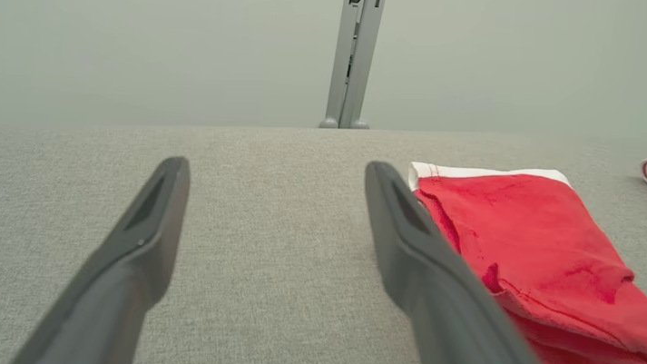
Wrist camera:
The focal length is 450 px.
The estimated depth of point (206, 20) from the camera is 29.7 in.
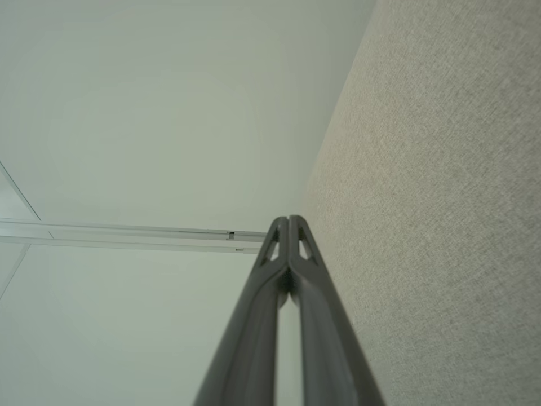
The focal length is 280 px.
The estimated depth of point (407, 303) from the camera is 8.7 in.
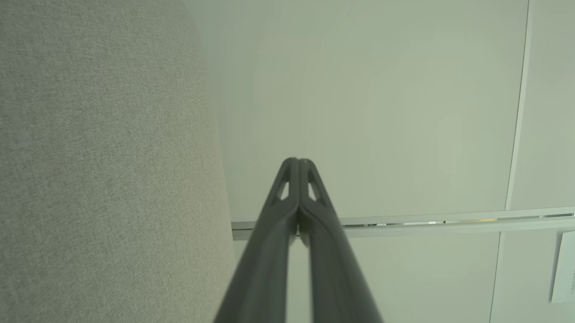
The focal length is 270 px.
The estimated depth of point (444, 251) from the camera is 38.1 in.
